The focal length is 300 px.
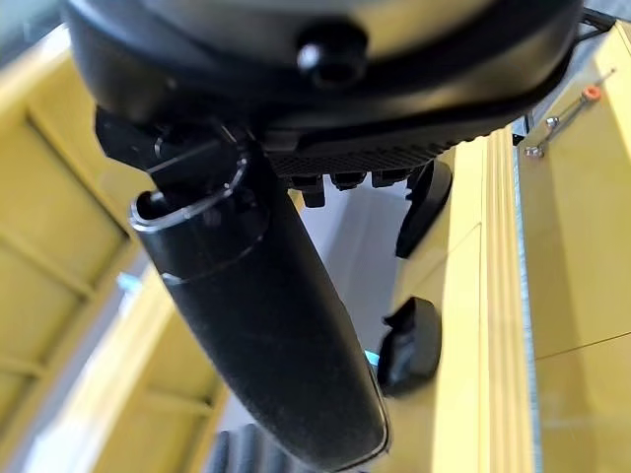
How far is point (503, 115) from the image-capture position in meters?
0.057

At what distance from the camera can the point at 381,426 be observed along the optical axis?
0.093 metres

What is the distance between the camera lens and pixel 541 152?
983 mm

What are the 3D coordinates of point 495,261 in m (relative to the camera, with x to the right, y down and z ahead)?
(0.237, 0.020, 0.389)

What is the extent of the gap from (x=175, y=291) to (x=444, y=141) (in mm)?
67

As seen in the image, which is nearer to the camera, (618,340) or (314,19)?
(314,19)

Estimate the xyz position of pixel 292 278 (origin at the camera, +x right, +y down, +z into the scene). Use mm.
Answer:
(-5, 7, 66)

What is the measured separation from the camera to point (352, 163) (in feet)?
0.236

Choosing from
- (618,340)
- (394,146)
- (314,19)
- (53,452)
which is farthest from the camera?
(618,340)

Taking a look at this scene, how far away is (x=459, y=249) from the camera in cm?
46.9

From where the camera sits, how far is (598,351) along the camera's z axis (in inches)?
23.52

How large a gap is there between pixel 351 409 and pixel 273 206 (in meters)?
0.060

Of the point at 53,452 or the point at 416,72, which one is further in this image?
the point at 53,452

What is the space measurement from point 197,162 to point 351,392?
6.9 centimetres

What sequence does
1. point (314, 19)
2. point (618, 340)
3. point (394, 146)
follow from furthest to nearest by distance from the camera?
point (618, 340) → point (394, 146) → point (314, 19)

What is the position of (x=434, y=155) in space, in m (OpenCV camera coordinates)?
(0.028, -0.022, 0.071)

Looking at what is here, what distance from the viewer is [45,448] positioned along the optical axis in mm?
281

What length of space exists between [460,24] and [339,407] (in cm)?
8.5

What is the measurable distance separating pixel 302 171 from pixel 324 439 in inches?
2.88

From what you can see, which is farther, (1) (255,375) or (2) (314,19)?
(1) (255,375)

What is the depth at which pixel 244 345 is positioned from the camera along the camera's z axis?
6.7cm

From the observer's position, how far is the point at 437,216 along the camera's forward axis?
630 mm

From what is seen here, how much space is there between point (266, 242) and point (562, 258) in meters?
0.969
